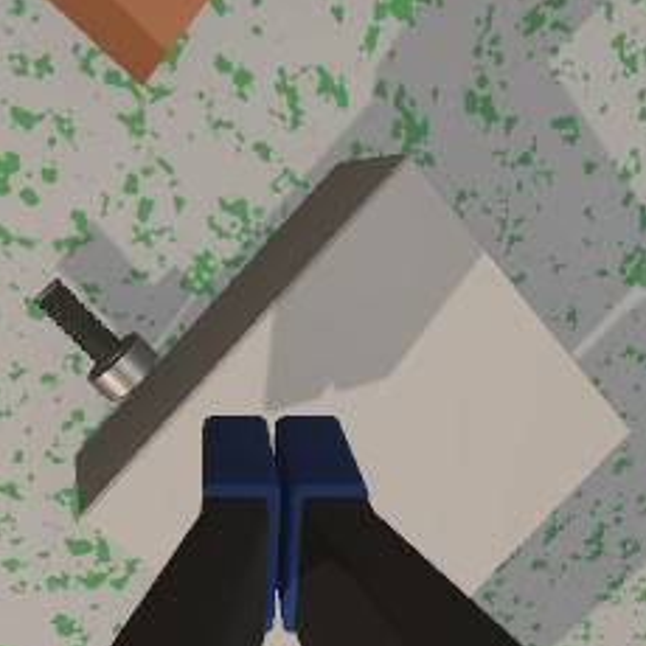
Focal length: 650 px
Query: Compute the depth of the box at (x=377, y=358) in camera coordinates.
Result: 13.4 centimetres
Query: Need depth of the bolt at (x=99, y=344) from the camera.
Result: 13.2 centimetres
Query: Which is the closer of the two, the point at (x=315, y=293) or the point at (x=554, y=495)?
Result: The point at (x=315, y=293)
